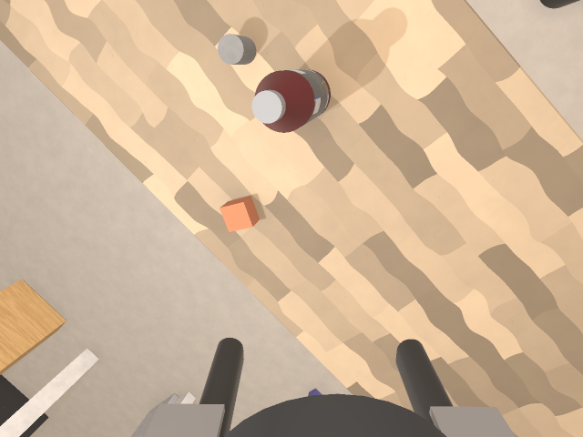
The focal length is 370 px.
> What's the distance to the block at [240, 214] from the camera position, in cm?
56.3
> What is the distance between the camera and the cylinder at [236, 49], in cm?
46.1
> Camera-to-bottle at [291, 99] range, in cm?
36.8
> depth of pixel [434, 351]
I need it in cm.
59.8
